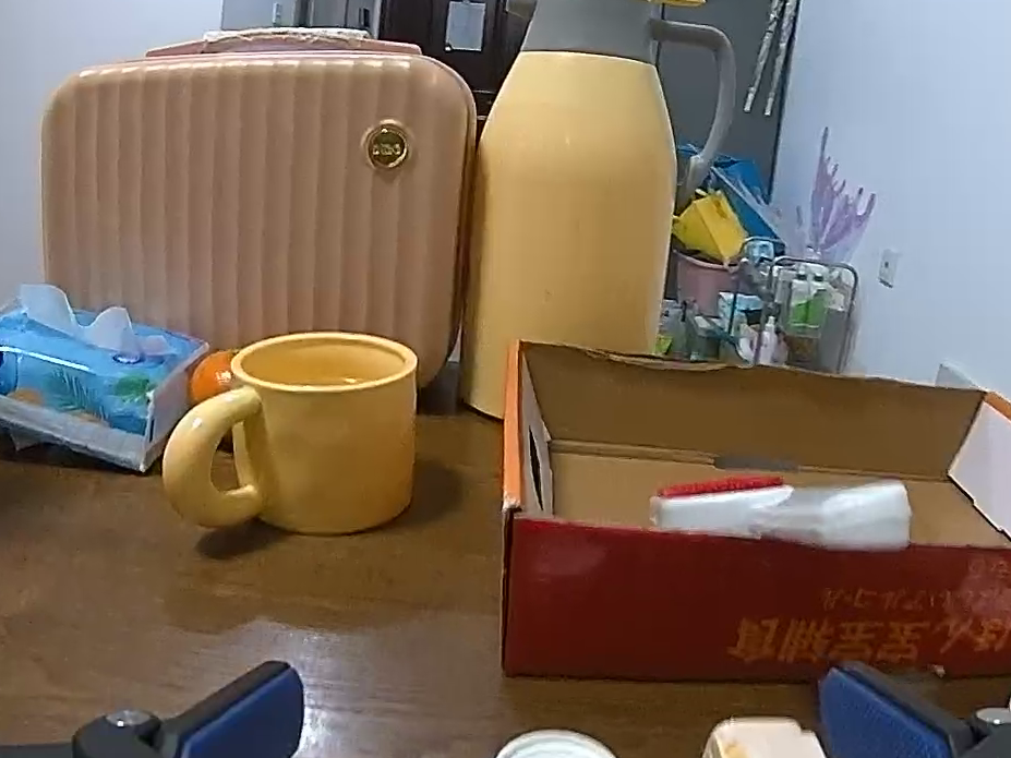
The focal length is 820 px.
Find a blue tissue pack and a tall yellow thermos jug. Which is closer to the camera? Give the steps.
Blue tissue pack: pixel (105, 402), depth ~ 40.3 cm
Tall yellow thermos jug: pixel (577, 156), depth ~ 48.7 cm
Compare the depths: 40.3 < 48.7
Closer: blue tissue pack
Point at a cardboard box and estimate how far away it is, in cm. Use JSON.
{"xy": [989, 589], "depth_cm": 30.1}
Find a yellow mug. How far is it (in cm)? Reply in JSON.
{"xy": [323, 407], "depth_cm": 36.2}
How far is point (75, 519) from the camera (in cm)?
37.3
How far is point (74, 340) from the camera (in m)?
0.411
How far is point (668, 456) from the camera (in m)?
0.516
